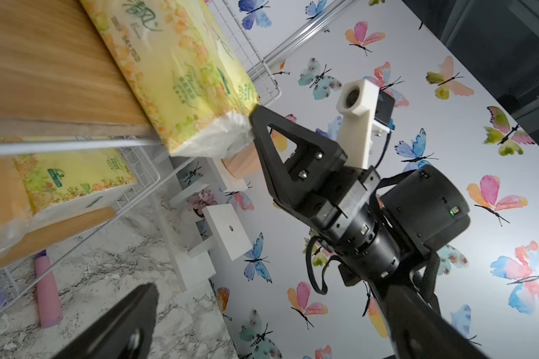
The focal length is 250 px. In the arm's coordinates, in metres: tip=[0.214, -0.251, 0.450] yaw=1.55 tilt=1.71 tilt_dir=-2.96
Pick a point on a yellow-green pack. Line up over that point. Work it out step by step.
Yellow-green pack: pixel (160, 49)
Going straight down, the gripper lands: below the picture
Gap right in the picture ≈ -0.110 m
Gap up in the picture ≈ 0.055 m
Picture right, in the arm's axes = (cos(yaw), sin(yaw)) = (cos(1.55), sin(1.55)) = (0.021, 1.000)
Picture up, in the arm's axes = (-sin(yaw), cos(yaw)) = (-1.000, 0.021)
Move = gap right × picture right + gap up × picture up = -0.110 × (0.021, 1.000) + 0.055 × (-1.000, 0.021) = (-0.057, -0.109) m
Goal = tip + move = (0.214, -0.251) + (-0.057, -0.109) = (0.157, -0.360) m
Distance to move = √((-0.057)² + (-0.109)²) = 0.123 m
Lined up before the move (within 0.02 m)? 0.123 ≥ 0.02, so no
